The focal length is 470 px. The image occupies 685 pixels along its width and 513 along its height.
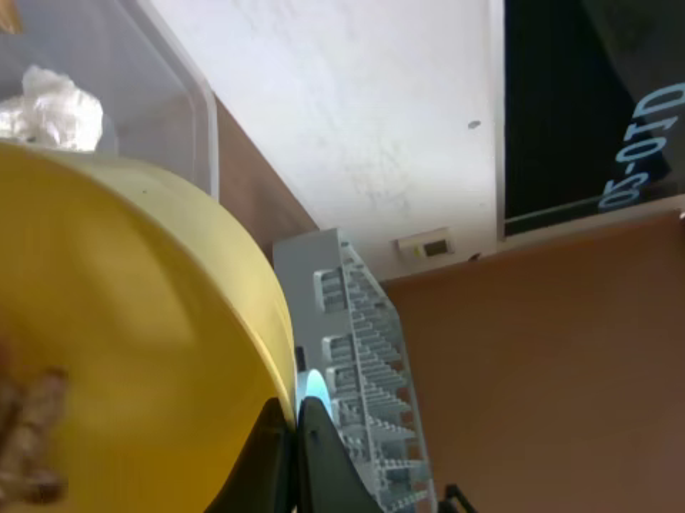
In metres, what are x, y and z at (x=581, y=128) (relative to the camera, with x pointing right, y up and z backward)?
(0.404, 0.218, -0.826)

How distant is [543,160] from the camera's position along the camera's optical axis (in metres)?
0.889

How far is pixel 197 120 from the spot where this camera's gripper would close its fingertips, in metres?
0.288

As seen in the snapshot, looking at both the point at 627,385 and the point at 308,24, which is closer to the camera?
the point at 308,24

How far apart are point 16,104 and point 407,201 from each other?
76.8 centimetres

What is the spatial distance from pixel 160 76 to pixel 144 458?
27.8cm

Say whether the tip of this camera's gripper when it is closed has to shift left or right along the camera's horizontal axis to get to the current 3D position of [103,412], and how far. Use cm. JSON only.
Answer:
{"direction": "left", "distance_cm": 6.1}

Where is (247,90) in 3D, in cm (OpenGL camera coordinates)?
(-13.1, 22.9, -62.8)

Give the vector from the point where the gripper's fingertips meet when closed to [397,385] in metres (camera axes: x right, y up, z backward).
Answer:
(0.126, -0.245, -0.922)

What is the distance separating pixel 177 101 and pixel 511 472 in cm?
102.4

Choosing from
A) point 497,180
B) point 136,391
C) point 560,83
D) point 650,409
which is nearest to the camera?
point 136,391

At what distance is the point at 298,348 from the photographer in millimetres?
617

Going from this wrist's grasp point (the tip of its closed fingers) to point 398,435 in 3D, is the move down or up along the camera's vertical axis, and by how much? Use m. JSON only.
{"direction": "down", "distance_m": 0.325}

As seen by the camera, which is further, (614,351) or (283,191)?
(614,351)

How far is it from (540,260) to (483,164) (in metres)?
0.448

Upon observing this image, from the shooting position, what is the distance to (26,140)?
0.254 m

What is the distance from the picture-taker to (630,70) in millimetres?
722

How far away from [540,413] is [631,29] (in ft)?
2.543

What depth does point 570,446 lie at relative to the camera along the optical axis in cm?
102.8

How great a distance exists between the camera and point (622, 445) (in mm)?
1014

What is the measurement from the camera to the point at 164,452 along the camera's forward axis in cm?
12.8

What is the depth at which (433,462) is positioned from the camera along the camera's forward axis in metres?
1.063

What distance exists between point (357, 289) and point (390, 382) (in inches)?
9.01

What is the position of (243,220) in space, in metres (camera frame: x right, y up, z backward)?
(-0.133, 0.049, -0.609)

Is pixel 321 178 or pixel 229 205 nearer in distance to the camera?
pixel 229 205

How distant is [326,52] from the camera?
0.596 m

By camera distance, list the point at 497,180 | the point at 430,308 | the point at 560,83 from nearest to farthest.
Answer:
the point at 560,83 → the point at 497,180 → the point at 430,308
